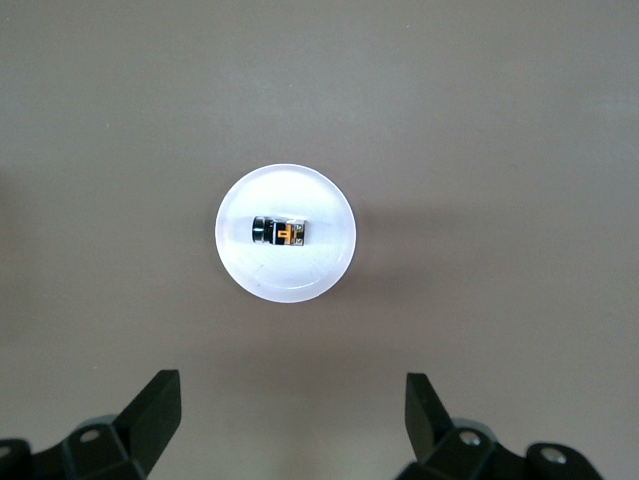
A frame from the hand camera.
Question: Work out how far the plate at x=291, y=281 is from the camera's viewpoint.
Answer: Looks like 21 inches.

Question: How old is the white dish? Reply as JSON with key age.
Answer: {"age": "can't tell from the photo"}

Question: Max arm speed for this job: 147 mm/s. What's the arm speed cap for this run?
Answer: The arm speed is capped at 147 mm/s.

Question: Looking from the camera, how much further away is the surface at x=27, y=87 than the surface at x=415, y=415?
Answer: Just about 14 inches.

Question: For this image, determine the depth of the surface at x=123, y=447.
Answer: 4 inches.

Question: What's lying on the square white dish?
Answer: The white dish is round, not square, and it holds a small black cylindrical item with orange markings.

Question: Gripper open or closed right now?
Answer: It's open

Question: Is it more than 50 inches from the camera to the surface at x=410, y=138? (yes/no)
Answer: No.

